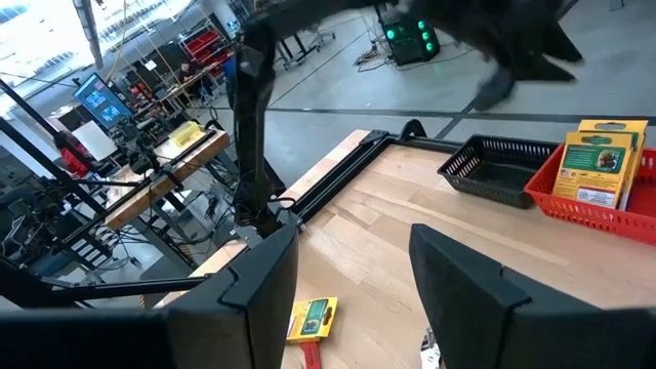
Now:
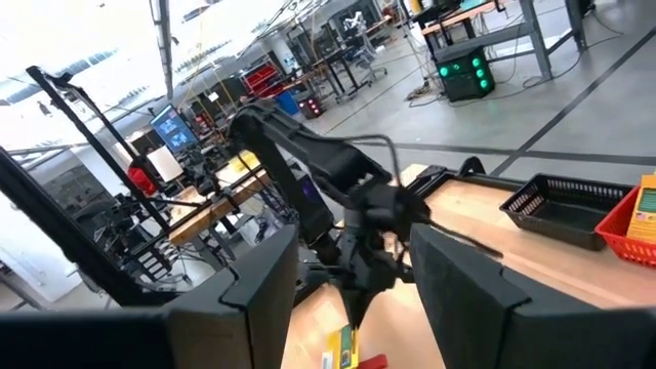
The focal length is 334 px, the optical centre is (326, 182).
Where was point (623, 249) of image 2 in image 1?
[549, 206]
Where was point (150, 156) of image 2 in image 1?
[75, 133]
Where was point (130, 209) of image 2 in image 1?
[58, 193]
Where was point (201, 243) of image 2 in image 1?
[143, 224]
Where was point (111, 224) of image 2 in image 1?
[32, 212]
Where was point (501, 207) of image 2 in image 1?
[439, 170]
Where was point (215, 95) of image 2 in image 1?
[153, 64]
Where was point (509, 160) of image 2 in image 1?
[453, 122]
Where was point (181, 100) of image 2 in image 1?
[110, 70]
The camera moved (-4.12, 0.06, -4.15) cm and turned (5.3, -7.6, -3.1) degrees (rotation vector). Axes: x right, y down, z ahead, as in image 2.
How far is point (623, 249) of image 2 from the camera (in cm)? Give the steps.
Same point in image 1: (549, 206)
Lens distortion: small
With the camera's turn undone = (549, 206) rotated by (-5.3, 7.6, 3.1) degrees = (621, 257)
Shift in y = 257 − 249 = 8 px, too small to triangulate
Depth ≈ 44.4 cm
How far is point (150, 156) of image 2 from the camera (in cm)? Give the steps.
Same point in image 1: (75, 133)
Lens distortion: small
With the camera's turn undone = (75, 133) rotated by (-5.3, 7.6, 3.1) degrees = (142, 156)
Shift in x = 142 − 150 = -8 px, too small to triangulate
Depth ≈ 259.2 cm
